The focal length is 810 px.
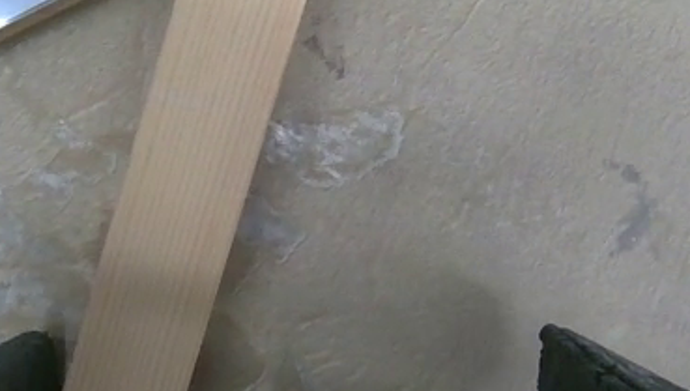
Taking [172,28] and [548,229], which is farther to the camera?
[548,229]

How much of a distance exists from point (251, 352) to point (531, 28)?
7.8 centimetres

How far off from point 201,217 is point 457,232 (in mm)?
50

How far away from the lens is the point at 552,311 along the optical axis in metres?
0.159

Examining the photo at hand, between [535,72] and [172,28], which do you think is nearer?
[172,28]

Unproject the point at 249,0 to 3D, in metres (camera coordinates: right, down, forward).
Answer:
(-0.015, -0.030, 0.126)

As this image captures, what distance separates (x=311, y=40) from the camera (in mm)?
143

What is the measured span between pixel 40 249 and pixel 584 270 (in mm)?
101

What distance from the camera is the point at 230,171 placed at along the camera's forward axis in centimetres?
12.9

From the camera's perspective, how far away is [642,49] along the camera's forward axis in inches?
6.08

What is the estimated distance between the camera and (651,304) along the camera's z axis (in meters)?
0.162

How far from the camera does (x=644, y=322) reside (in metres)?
0.163

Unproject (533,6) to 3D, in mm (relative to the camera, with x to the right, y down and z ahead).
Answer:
(34, -34, 149)

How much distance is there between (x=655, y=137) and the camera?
0.517 feet

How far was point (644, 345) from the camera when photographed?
16.4cm

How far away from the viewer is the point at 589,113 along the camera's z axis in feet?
0.506

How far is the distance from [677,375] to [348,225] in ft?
0.247

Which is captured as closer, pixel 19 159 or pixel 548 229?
pixel 19 159

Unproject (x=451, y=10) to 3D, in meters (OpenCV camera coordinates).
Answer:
(0.019, -0.033, 0.147)

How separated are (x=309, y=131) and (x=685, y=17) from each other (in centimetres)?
7.4

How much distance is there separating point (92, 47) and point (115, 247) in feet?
0.114
